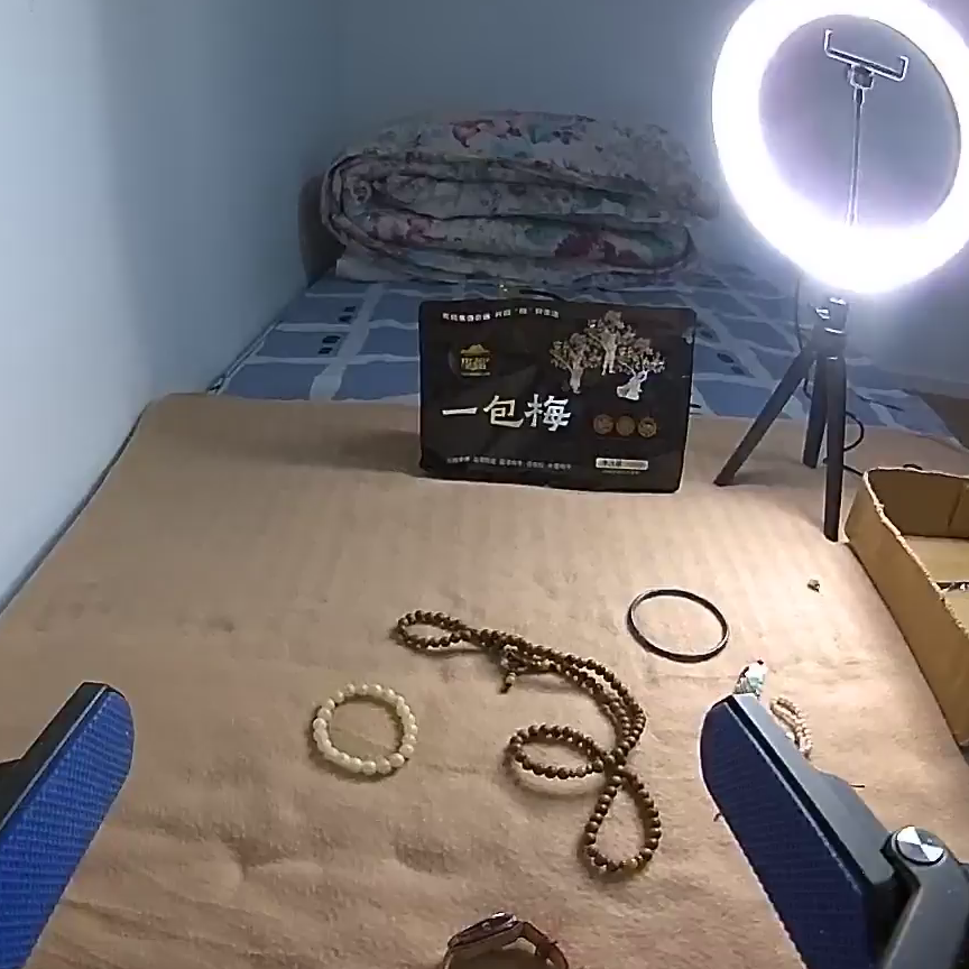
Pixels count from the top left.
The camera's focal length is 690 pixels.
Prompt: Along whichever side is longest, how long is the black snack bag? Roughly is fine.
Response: 24 centimeters.

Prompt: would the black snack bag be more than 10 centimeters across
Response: Yes.

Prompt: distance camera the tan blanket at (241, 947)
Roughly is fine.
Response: 26 centimeters.

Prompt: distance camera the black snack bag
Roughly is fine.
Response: 59 centimeters.

